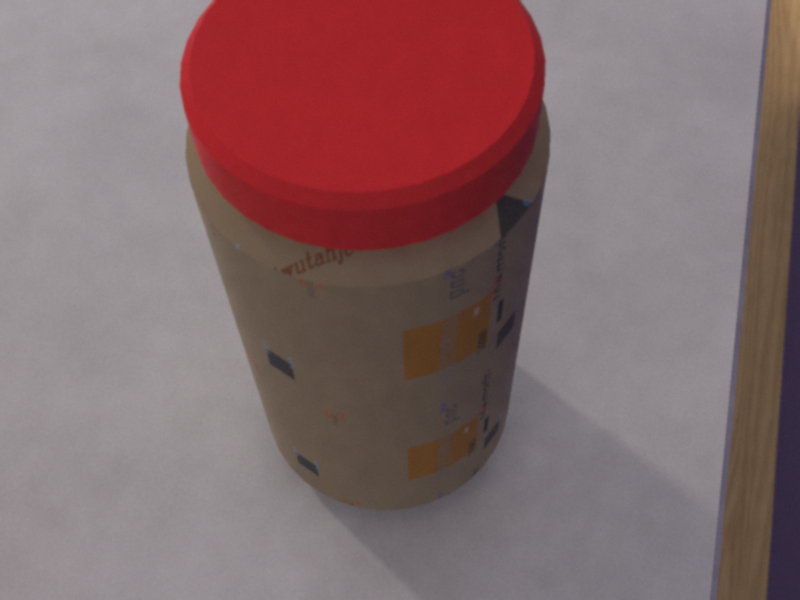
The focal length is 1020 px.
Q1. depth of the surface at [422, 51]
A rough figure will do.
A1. 7 in

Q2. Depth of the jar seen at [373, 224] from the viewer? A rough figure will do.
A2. 6 in

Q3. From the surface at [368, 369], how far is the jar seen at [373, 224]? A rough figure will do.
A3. 2 in

